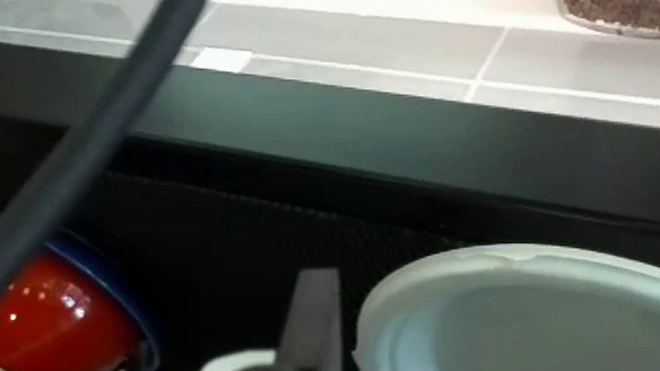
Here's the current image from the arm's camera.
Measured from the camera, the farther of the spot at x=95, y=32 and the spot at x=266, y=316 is the spot at x=95, y=32.
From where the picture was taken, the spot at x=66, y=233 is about 44.1 cm away.
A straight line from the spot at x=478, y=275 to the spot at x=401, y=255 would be 5.3 cm long.
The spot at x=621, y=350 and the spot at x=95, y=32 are 99.6 cm apart.
